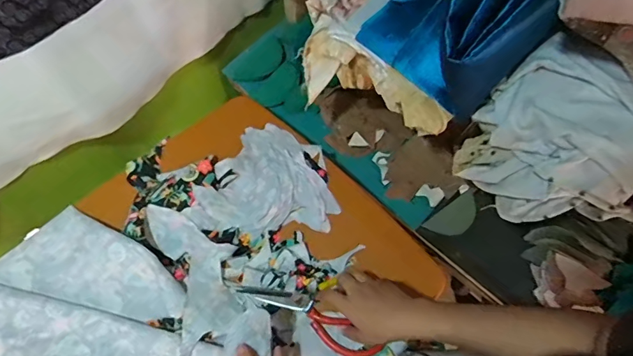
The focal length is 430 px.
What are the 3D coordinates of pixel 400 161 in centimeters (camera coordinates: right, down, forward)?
(15.5, -3.1, 80.0)

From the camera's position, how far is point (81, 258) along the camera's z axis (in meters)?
0.614

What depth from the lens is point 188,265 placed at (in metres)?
0.608

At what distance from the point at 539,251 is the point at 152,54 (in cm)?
75.3

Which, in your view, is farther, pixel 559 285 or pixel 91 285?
pixel 559 285

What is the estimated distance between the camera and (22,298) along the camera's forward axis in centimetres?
59.2

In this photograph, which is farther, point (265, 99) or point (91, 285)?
point (265, 99)

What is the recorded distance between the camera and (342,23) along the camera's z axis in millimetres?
569

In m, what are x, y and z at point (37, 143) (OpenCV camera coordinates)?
(-0.483, -0.060, 0.749)

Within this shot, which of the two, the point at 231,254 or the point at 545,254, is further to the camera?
the point at 545,254

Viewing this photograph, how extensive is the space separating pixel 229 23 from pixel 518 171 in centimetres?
65.0

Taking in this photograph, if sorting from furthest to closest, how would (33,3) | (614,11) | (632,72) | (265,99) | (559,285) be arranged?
(265,99) → (559,285) → (33,3) → (632,72) → (614,11)

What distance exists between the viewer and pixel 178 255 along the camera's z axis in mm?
622

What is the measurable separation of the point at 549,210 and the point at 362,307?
0.260m

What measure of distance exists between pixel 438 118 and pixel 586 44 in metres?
0.174

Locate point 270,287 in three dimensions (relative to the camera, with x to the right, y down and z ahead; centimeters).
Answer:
(-6.5, 15.4, 60.8)

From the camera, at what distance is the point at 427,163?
78.9 centimetres

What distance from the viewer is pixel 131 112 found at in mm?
824

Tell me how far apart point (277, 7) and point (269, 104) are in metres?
0.257

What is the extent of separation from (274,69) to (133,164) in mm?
352

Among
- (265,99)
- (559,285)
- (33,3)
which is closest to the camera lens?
(33,3)

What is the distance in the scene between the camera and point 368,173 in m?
0.798

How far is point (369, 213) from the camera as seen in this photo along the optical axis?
0.672 metres
